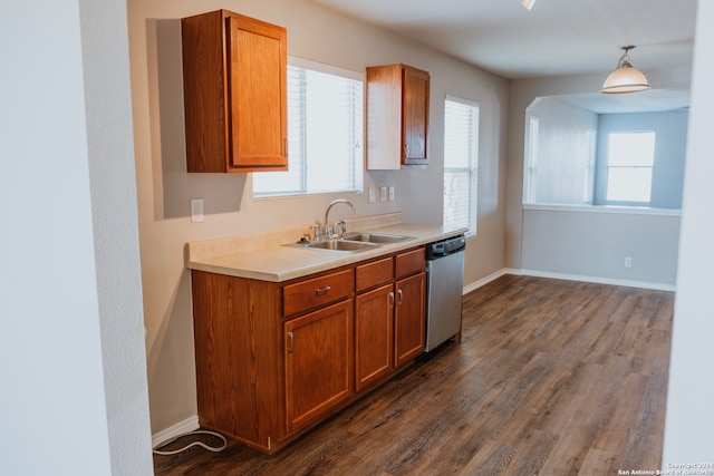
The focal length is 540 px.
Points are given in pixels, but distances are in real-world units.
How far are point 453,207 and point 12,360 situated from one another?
486 cm

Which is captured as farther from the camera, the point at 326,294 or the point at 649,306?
the point at 649,306

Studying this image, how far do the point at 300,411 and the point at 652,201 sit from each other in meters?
9.91

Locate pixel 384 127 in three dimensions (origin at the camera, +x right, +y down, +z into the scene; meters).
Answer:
(0.20, -0.83, 4.04)

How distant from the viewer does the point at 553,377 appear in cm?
368

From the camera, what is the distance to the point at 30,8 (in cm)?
124

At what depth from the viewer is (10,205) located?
1401 millimetres

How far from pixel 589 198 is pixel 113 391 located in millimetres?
11129

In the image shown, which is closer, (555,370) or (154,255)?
(154,255)

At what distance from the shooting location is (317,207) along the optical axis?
3709mm

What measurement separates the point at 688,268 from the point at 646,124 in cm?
1105

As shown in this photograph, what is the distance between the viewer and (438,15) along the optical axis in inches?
153

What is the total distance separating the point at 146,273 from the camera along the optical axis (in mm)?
2609

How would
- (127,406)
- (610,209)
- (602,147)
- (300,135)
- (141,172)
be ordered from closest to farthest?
(127,406)
(141,172)
(300,135)
(610,209)
(602,147)

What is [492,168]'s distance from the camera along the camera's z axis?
259 inches

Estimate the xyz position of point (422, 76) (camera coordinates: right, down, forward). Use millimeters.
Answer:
(505, -1252, 4176)

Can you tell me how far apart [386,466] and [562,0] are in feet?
10.0

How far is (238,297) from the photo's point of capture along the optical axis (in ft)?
8.71

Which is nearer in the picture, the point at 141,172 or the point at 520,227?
the point at 141,172

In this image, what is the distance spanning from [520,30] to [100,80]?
12.8 ft

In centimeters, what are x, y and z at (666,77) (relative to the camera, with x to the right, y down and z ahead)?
(330, -171, 575)

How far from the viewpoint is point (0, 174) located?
4.65 ft

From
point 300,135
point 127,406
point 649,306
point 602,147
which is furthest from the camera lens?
point 602,147
